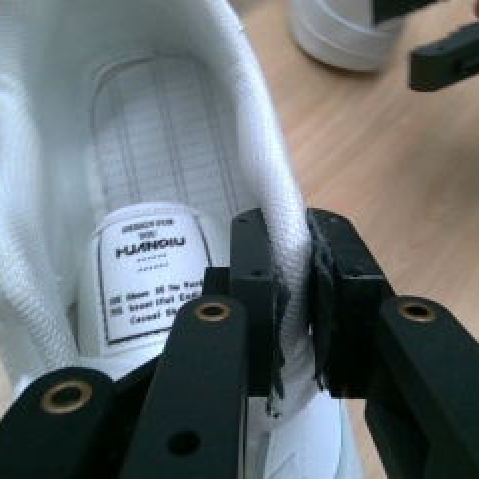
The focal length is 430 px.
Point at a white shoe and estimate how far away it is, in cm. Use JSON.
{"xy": [338, 36], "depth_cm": 30.1}
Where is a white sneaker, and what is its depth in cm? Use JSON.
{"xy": [142, 152], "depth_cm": 17.9}
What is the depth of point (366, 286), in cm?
7.8
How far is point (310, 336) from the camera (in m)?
0.10
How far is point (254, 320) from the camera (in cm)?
8.1
